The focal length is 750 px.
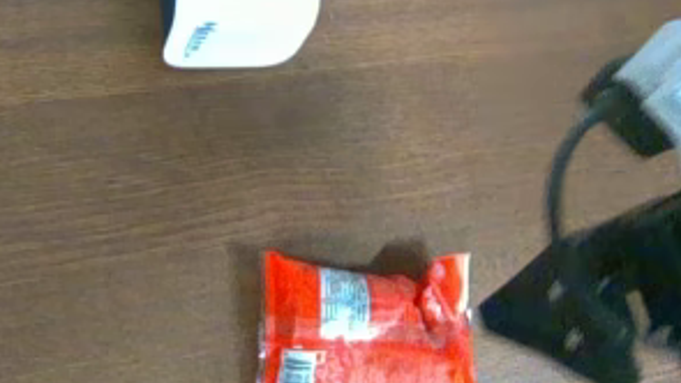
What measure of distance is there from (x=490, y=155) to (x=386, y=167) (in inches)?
3.41

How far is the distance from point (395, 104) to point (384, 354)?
184 mm

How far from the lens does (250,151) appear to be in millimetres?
492

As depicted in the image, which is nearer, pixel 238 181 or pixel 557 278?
pixel 557 278

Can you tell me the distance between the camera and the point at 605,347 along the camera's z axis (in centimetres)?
32.8

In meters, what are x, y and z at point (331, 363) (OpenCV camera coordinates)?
(-0.006, 0.102, 0.447)

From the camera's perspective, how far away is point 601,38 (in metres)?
0.655

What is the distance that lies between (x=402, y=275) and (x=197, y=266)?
139 mm

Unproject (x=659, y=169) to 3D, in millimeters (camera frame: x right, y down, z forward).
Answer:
(243, -15, 651)

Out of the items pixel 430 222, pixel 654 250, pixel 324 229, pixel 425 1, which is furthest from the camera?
pixel 425 1

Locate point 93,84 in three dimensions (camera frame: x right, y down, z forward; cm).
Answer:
(-15.3, -6.8, 45.4)

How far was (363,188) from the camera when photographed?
1.720ft

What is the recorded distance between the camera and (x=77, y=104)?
0.446 metres

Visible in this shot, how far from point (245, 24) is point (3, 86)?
150 millimetres

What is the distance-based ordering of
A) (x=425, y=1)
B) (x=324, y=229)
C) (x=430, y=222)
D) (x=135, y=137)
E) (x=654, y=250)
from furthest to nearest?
(x=425, y=1) → (x=430, y=222) → (x=324, y=229) → (x=135, y=137) → (x=654, y=250)

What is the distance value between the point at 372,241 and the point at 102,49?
0.217 metres

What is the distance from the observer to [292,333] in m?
0.444

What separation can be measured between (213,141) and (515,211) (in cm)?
23.1

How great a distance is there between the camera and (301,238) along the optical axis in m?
0.494

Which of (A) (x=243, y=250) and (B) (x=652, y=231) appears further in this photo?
(A) (x=243, y=250)

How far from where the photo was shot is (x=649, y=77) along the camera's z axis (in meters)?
0.347

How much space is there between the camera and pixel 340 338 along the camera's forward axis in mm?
449

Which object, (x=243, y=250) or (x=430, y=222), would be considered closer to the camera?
(x=243, y=250)
